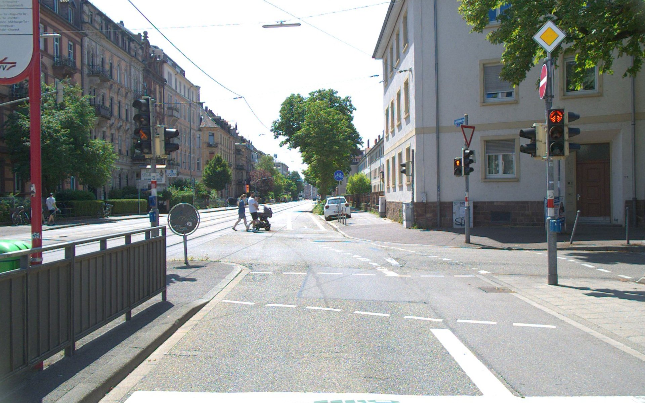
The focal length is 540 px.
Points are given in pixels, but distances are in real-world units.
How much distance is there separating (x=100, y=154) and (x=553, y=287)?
3397cm

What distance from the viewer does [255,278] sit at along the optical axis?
10374 millimetres

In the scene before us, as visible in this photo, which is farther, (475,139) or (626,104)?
(475,139)

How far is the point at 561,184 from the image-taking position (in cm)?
2123

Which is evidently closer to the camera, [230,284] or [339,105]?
[230,284]

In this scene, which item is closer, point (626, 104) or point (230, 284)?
point (230, 284)

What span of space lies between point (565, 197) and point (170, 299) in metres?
17.6

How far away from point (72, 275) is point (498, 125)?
1999 centimetres

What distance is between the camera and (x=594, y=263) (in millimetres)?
12179

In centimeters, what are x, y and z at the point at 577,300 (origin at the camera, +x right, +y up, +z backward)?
(381, -148, -825)

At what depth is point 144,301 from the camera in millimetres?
6634

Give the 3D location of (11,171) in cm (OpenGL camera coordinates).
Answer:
(-2019, 165, -3461)

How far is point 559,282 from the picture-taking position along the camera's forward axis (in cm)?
981

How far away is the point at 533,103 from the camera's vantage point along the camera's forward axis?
21630mm

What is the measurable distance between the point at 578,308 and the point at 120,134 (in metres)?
58.3

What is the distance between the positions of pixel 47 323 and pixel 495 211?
2009 cm

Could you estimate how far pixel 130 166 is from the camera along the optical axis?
6211cm

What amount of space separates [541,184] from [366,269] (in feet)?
41.4

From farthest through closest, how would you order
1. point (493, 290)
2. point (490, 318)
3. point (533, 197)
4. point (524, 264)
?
point (533, 197) → point (524, 264) → point (493, 290) → point (490, 318)

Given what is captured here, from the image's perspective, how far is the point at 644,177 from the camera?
19909mm

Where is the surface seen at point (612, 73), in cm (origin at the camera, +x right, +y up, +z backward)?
(920, 384, -1750)

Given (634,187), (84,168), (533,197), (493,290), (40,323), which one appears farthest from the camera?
(84,168)

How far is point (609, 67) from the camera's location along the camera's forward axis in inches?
681
